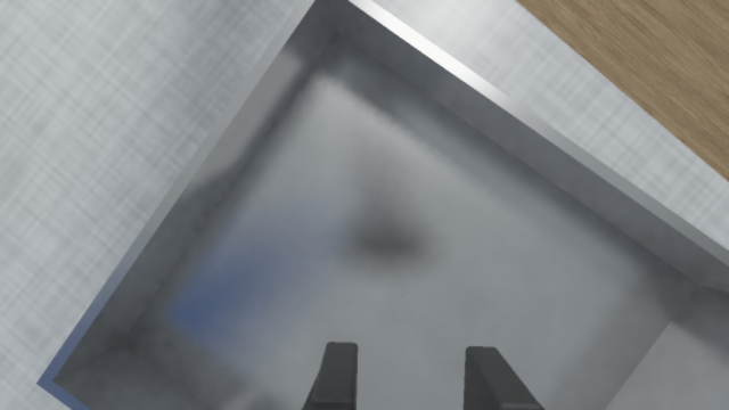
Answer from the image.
### How far is the tray at x=398, y=249 from the end of the gripper fingers?
~127 millimeters

### How far is the spot at x=160, y=166 in front of your fingers, counting only the direction they point?
~133 millimeters

### How far ahead along the tool axis is the spot at x=668, y=199 from the TCP?
~127 millimeters

### Report the horizontal and vertical correction that brings the gripper in line with the spot at x=160, y=166.
122 millimeters to the left, 56 millimeters up

